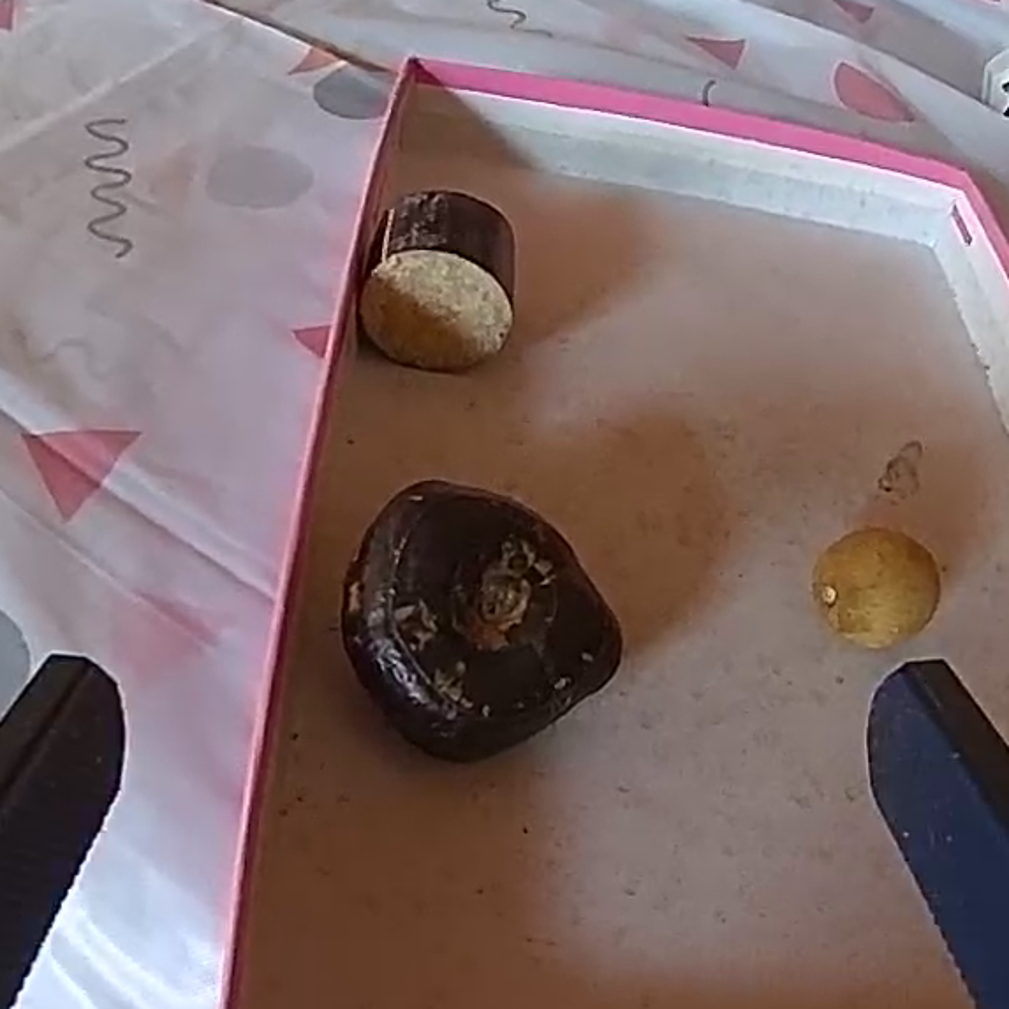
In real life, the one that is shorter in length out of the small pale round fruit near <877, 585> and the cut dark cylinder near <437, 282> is the small pale round fruit.
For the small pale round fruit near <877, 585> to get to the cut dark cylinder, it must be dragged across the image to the left.
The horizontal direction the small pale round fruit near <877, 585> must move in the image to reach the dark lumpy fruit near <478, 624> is left.
